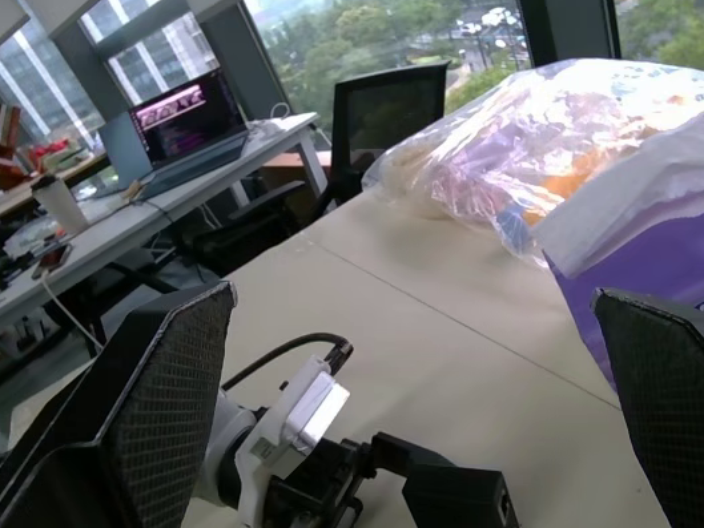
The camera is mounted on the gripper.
Q: Which one is closer up, the point at column 189, row 496 or the point at column 358, row 234?
A: the point at column 189, row 496
Q: which of the point at column 521, row 524 and the point at column 586, row 125 does the camera see from farther away
A: the point at column 586, row 125
Q: How much distance separates the camera from the point at column 57, row 275? (Unit: metres)
A: 1.169 metres
Q: From the camera, how far is the point at column 381, row 217? (Unit: metres)
A: 0.709 metres
Q: Checking: how far is the point at column 244, row 431 from my camera right now? (Unit: metres)
A: 0.299 metres
Q: Estimate the distance that separates the point at column 189, row 496 and the point at column 244, row 431. (Unit: metres)
A: 0.234 metres
